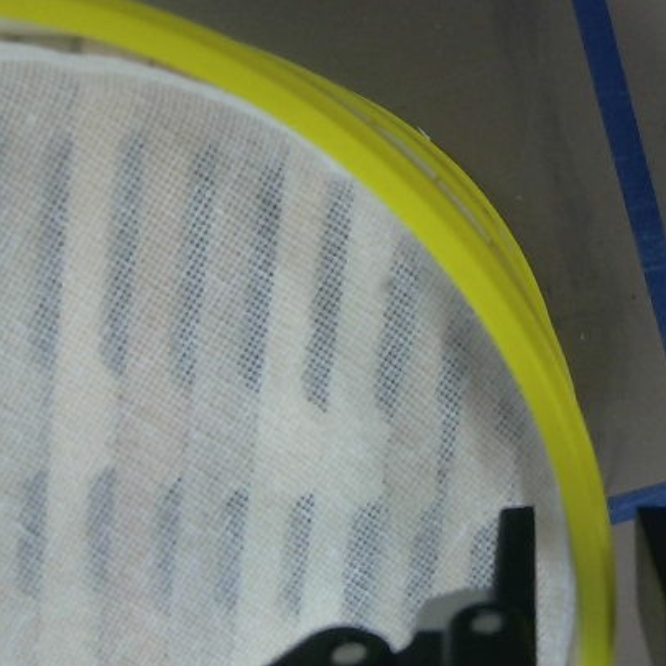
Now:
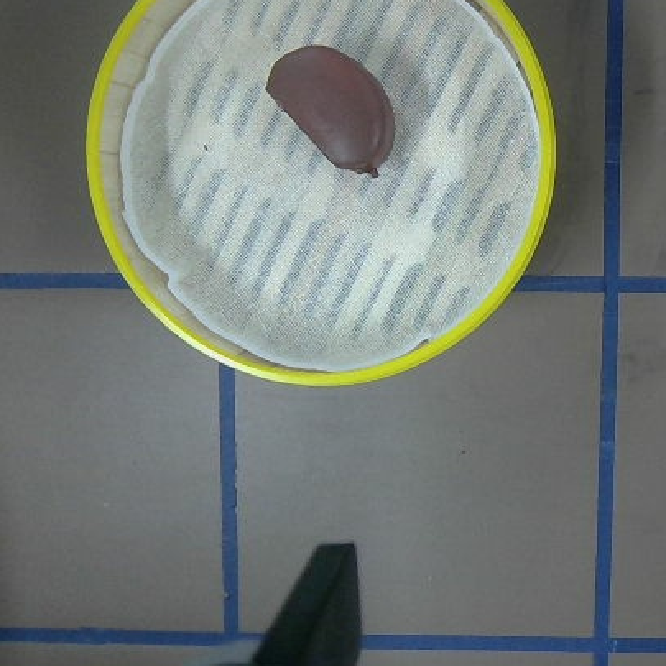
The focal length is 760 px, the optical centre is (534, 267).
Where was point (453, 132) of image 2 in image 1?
[322, 402]
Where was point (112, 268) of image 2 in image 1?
out of view
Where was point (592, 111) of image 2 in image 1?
[595, 185]
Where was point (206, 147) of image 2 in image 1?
out of view
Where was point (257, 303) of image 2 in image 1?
out of view
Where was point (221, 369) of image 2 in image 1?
out of view
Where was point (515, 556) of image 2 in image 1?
out of view
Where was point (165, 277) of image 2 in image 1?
out of view
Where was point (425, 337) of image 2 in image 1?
out of view
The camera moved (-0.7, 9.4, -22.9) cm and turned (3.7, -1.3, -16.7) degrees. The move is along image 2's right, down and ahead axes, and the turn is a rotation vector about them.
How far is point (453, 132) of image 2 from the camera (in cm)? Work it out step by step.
In image 1: (322, 402)
Lens distortion: small
Corrected for the turn = (322, 402) rotated by (-3.7, 1.3, 16.7) degrees = (301, 387)
Shift in y = 387 − 132 = 255 px
Pixels from centre = 387 − 267 = 120 px
Depth = (focal length × move down − pixels from centre × move ahead) / shift = (760 × 9.4 − 120 × (-22.9)) / 255 = (7144 − (-2748)) / 255 = 9892 / 255 = 38.8 cm
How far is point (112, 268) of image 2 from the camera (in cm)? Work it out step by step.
In image 1: out of view, so can't triangulate
Estimated depth ≈ 48.0 cm
